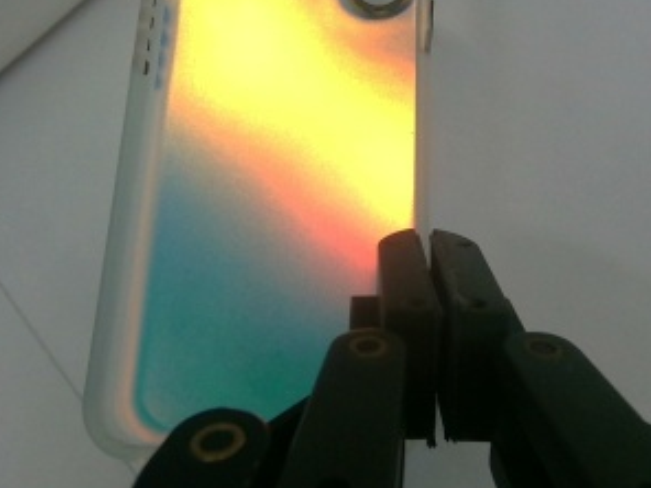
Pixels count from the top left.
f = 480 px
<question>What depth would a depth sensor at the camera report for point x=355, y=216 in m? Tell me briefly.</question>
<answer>Depth: 0.131 metres.</answer>
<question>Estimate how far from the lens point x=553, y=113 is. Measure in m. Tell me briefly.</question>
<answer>Somewhere near 0.130 metres.</answer>
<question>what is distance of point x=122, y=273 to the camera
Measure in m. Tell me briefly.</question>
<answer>About 0.142 metres from the camera.</answer>
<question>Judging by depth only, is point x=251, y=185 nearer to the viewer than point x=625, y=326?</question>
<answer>No</answer>
